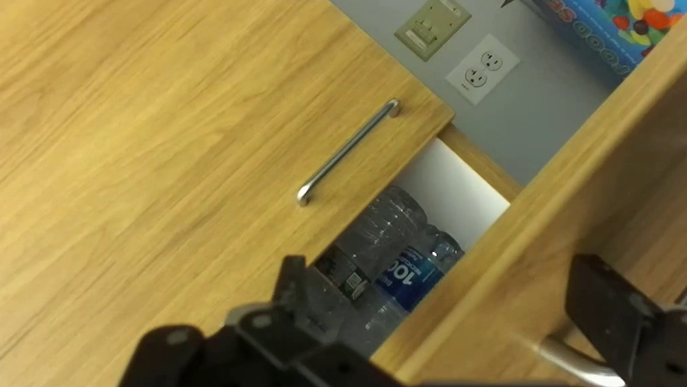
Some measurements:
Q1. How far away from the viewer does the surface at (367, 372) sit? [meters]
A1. 0.089

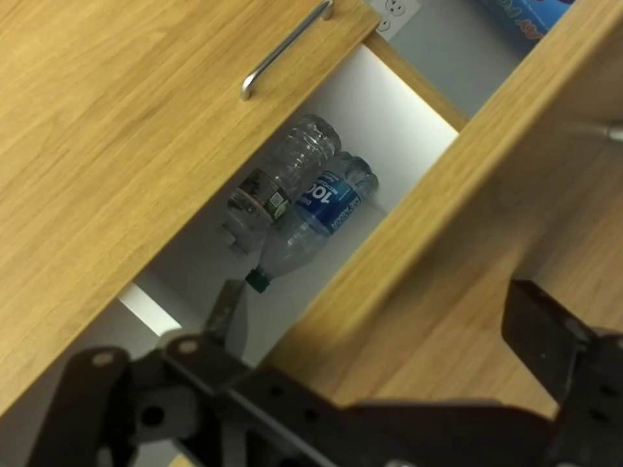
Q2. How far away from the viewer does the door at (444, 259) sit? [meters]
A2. 0.142

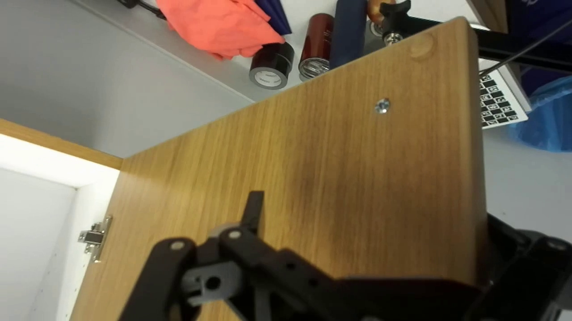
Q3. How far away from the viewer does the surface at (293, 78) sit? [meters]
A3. 1.089

